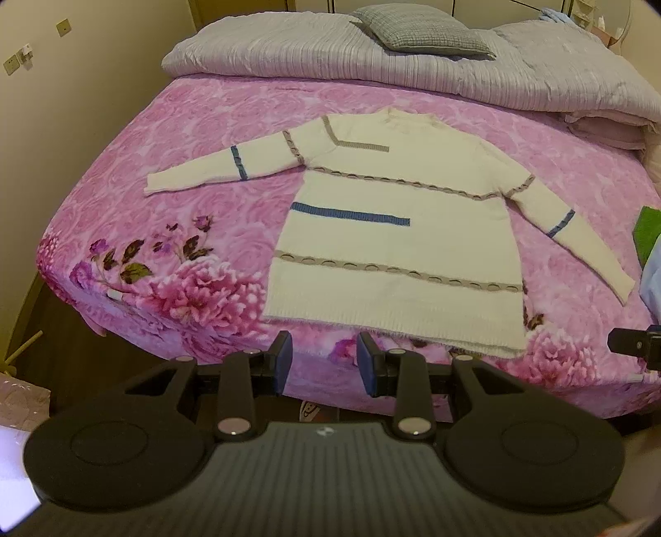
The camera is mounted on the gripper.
> The pink floral bedspread at pixel (173, 231) vs the grey quilt at pixel (372, 62), which is nearer the lens? Format: JSON
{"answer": "pink floral bedspread"}
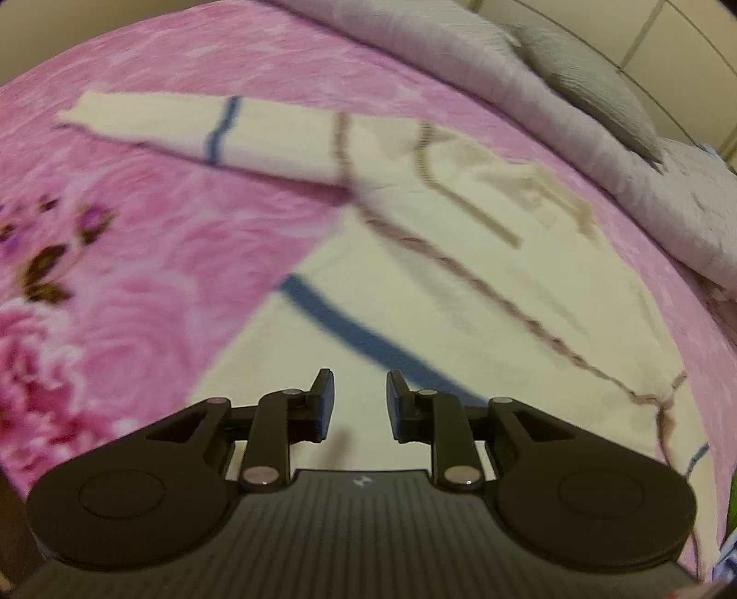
> The pink floral bedspread at pixel (152, 240) vs point (292, 189), which is nearer the lens? Format: JSON
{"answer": "pink floral bedspread at pixel (152, 240)"}
